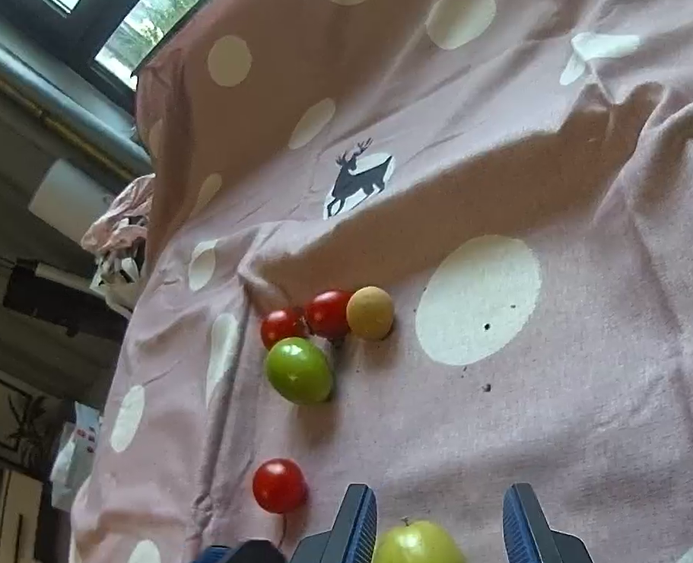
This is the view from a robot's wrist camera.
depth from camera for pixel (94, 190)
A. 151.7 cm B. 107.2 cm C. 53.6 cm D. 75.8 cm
B.
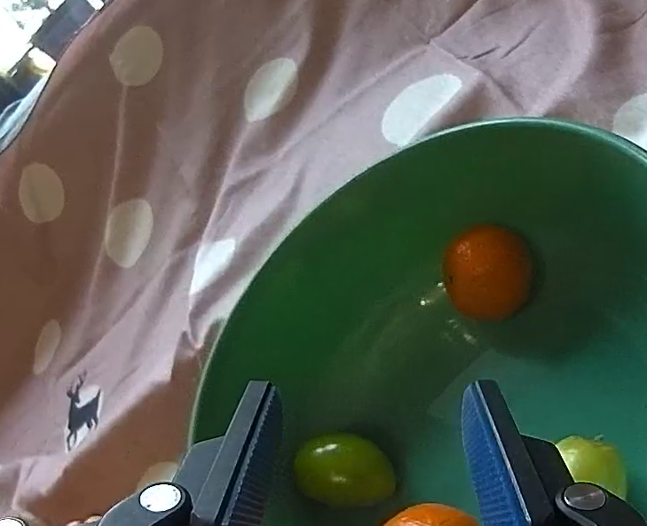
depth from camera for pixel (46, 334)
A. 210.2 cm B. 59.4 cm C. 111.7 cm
B.
